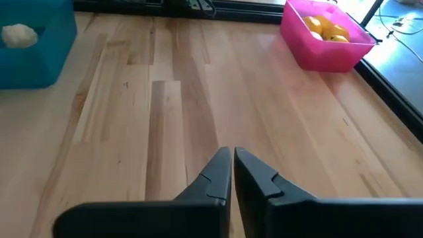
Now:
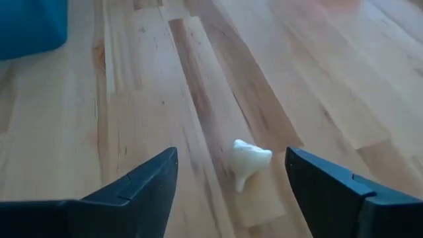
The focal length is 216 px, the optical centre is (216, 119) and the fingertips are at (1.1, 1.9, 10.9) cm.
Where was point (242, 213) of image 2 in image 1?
out of view
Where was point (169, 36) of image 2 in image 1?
[148, 96]
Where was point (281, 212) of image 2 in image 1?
out of view
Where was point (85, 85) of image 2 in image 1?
[55, 129]
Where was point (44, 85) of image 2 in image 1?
[19, 121]
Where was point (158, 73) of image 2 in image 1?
[126, 131]
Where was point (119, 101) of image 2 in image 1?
[81, 151]
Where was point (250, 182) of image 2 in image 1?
out of view
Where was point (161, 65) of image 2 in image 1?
[131, 123]
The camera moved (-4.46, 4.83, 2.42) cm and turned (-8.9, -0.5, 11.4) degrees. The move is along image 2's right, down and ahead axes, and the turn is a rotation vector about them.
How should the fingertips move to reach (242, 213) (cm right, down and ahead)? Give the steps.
Same point in image 1: out of view, so can't triangulate
Estimated depth ≈ 17.0 cm
Right of the camera = (x - centre x) × depth / focal length = (242 - 216) × 17.0 / 216 = 2.0 cm
Down from the camera = (y - centre y) × depth / focal length = (213 - 119) × 17.0 / 216 = 7.4 cm
Offset = (right, down, depth) - fingertips = (2.0, 7.4, 17.0) - (1.1, 1.9, 10.9) = (0.9, 5.5, 6.1) cm
Between the fingers? no
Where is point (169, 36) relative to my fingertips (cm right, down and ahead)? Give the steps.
Same point in image 1: (148, 96)
Lens distortion: small
Corrected for the turn = (148, 96) rotated by (8.9, 0.5, -11.4) degrees = (142, 76)
Disparity in y = 76 - 36 = 40 px
Pixels from centre = 76 - 119 = -43 px
Depth = (focal length × move down - pixels from centre × move ahead) / disparity = (216 × 4.83 - (-43) × 2.42) / 40 = (1043.28 - (-104.06)) / 40 = 1147.34 / 40 = 28.7 cm
Right of the camera = (x - centre x) × depth / focal length = (169 - 216) × 28.7 / 216 = -6.2 cm
Down from the camera = (y - centre y) × depth / focal length = (36 - 119) × 28.7 / 216 = -11.0 cm
Offset = (right, down, depth) - fingertips = (-6.2, -11.0, 28.7) - (1.1, 1.9, 10.9) = (-7.3, -12.9, 17.8) cm
Between the fingers? no
